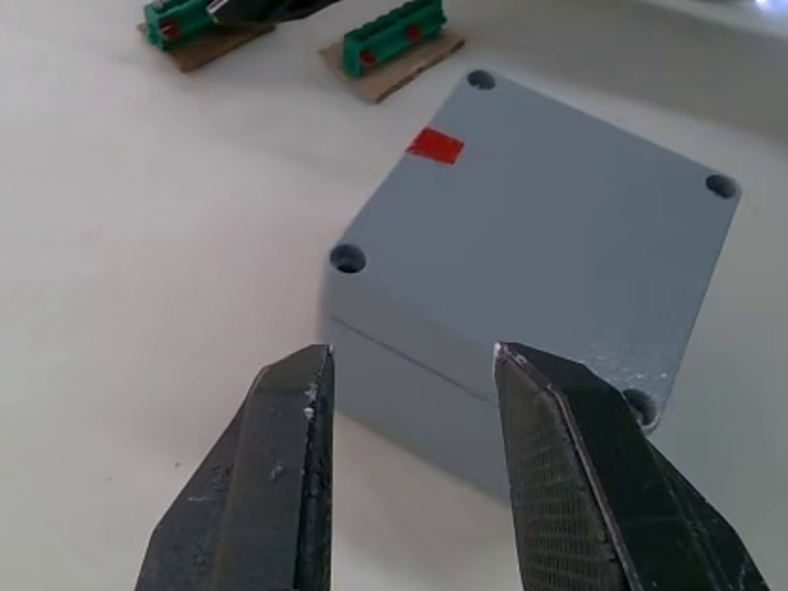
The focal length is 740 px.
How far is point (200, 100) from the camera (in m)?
0.254
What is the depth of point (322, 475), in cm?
7.1
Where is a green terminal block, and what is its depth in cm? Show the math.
Pixel: (384, 38)
Edge pixels: (341, 63), (441, 7)
Span in the image = √((441 − 341)² + (63 − 7)²) = 115 px
Physical span ≈ 4.1 cm
Depth = focal length × physical span / span in the image = 740 × 4.1 / 115 = 26.4 cm
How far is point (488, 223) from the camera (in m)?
0.161
